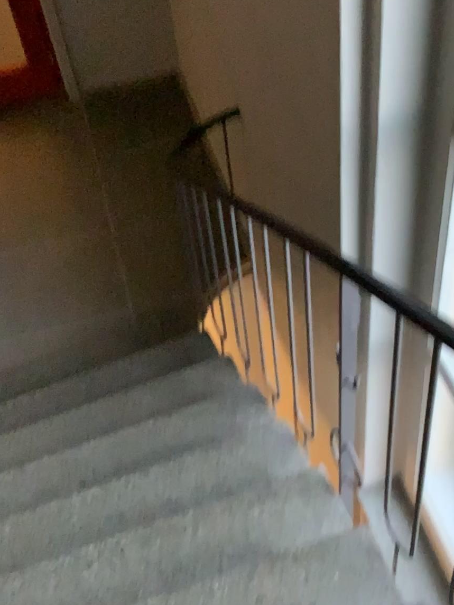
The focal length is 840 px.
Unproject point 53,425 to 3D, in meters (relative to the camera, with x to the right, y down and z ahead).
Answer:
(-0.66, 0.47, 3.18)

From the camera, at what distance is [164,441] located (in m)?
2.84

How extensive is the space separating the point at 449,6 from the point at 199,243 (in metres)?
1.66

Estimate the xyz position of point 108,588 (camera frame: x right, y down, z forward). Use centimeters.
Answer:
(-32, 76, 219)

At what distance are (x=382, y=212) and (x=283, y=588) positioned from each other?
1.10 meters

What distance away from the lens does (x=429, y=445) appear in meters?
2.16

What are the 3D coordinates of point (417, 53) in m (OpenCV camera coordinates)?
(0.48, -0.62, 2.16)

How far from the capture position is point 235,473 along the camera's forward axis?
262cm

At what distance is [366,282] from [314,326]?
3.81 feet

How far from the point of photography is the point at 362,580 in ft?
6.68

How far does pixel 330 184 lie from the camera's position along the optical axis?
2720mm

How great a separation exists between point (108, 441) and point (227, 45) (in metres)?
1.83

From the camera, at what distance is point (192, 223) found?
11.5 ft

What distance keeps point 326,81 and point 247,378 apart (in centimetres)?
118

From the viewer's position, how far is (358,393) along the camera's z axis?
3008mm

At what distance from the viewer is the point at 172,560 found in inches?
89.5

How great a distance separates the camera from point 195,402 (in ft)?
10.0

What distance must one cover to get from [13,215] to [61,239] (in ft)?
1.27
